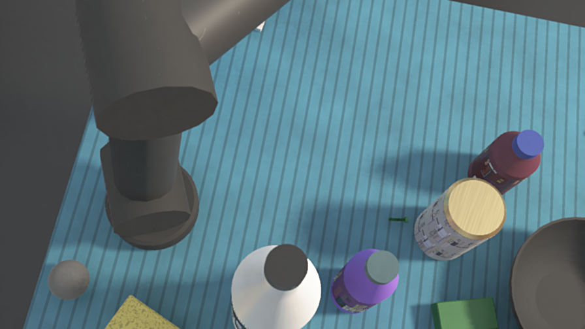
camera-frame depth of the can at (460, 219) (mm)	646
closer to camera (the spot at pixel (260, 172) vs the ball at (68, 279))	ball at (68, 279)
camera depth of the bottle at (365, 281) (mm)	603
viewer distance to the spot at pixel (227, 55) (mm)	820
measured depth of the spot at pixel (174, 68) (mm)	384
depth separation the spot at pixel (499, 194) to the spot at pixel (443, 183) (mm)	129
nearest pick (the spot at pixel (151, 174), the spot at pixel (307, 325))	spot at pixel (151, 174)
